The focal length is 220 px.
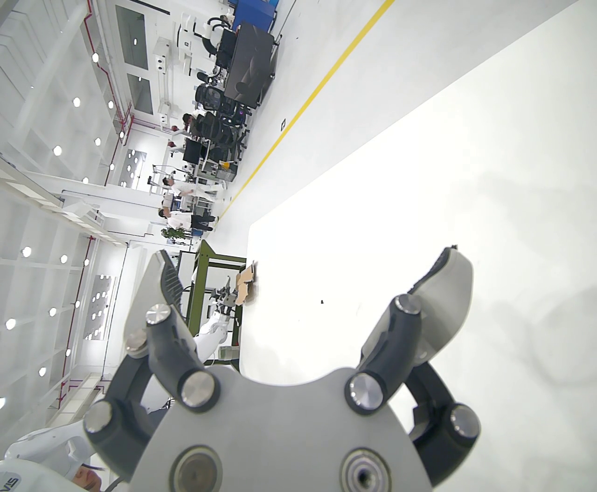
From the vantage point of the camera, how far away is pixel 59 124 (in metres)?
4.229

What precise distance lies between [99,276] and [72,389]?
9.479 ft

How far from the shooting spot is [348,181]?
434mm

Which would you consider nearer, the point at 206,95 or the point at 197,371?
the point at 197,371

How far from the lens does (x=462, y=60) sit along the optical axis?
2.785ft

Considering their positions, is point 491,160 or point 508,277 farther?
point 491,160

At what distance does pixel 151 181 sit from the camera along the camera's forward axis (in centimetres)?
574.7

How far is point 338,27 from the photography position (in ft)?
6.100

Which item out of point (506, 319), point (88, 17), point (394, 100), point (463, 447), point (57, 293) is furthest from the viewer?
point (57, 293)

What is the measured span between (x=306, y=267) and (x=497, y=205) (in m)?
0.380

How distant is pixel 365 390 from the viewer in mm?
54

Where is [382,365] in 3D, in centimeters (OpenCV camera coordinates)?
(2.7, 3.9, 6.3)

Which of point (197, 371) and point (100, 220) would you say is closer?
point (197, 371)

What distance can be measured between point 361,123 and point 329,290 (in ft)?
4.355

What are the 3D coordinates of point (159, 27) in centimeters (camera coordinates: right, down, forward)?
(-288.1, -451.6, 447.4)

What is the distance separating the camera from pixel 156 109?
6.056 meters

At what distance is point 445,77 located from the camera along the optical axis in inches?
36.00

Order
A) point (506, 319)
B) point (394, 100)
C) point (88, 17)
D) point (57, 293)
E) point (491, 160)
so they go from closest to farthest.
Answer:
point (506, 319)
point (491, 160)
point (394, 100)
point (88, 17)
point (57, 293)

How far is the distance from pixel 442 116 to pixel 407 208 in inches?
4.89

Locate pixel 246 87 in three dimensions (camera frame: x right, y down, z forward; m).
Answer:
(-0.660, -2.155, 3.203)

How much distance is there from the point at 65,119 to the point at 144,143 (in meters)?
1.927

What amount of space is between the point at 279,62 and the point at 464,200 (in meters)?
4.031

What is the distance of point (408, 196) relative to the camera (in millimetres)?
307
